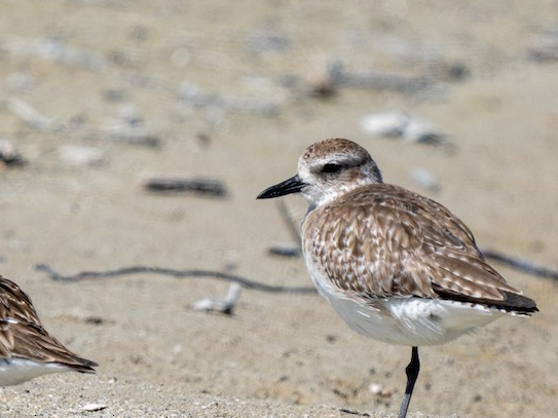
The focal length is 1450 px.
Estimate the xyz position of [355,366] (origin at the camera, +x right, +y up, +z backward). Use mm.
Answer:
(527, -1094, -10071)

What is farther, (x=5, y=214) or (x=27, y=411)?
(x=5, y=214)

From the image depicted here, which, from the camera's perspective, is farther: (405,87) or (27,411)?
(405,87)

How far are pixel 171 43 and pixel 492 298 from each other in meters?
9.26

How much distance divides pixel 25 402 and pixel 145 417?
30.8 inches

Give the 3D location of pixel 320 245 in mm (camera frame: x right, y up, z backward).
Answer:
(237, -213, -8393)

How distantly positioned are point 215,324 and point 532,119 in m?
6.46

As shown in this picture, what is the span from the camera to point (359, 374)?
9.96 metres

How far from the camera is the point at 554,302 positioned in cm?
1153

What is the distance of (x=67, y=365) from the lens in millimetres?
7405

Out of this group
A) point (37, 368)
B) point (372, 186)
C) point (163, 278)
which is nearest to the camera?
point (37, 368)

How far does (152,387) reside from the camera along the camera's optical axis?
9.10 meters

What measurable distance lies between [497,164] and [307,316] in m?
4.27

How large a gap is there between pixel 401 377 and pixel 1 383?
3.21m

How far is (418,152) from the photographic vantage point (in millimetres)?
14379

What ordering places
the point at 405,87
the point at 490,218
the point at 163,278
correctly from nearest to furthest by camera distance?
the point at 163,278 < the point at 490,218 < the point at 405,87

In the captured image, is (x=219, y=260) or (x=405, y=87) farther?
(x=405, y=87)

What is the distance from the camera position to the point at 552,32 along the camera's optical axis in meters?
17.9

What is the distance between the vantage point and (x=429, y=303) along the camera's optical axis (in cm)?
778

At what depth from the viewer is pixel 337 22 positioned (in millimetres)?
17291

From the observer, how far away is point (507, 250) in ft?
40.9

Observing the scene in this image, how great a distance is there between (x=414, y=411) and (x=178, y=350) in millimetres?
1658

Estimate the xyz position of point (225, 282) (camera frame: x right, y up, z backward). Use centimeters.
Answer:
(-41, -57, -1127)
